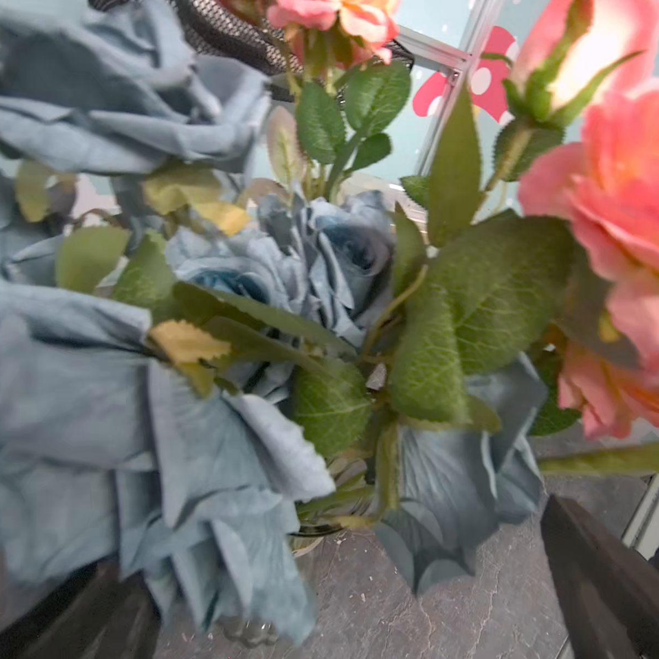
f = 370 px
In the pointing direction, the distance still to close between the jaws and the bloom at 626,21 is 5 inches.
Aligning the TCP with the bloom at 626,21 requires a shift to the right.
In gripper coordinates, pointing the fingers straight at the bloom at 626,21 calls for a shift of 4 inches to the right and 5 inches up.
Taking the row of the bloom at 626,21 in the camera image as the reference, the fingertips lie below it.
